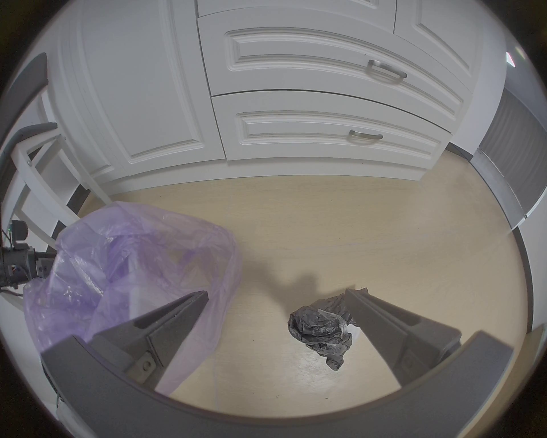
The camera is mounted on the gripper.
> For this image, determine the depth of the spot at pixel 308,240. Measure in meters. Round it.
about 0.35 metres
> For this image, determine the depth of the spot at pixel 352,107. Measure in meters. Round it.
about 0.28 metres
> For this image, determine the depth of the spot at pixel 199,91. Measure in meters. Round it.
about 0.24 metres
